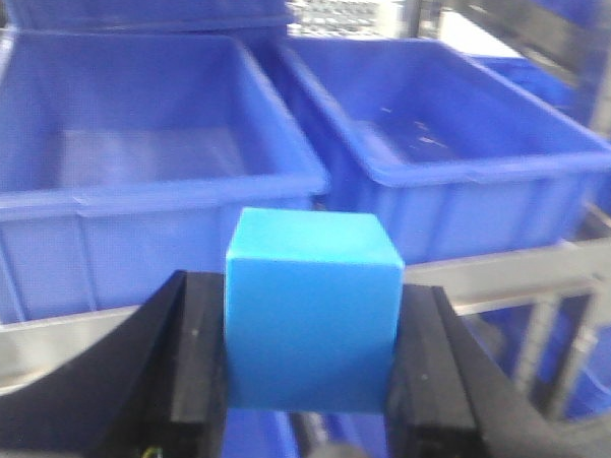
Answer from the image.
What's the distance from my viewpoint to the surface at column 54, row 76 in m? 0.778 meters
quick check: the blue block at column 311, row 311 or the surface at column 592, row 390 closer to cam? the blue block at column 311, row 311
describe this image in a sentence A dark gripper is holding a light blue block in front of some darker blue plastic bins on a metal frame.
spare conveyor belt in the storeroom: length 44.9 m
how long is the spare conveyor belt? 44.9 m
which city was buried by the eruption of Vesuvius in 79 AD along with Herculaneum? Pompeii was buried in that eruption.
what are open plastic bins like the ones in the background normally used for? They're normally used for storing and sorting parts or other items.
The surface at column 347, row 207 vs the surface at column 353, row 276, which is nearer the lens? the surface at column 353, row 276
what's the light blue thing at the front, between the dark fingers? It's a plain light blue block.
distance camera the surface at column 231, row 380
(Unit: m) 0.106 meters
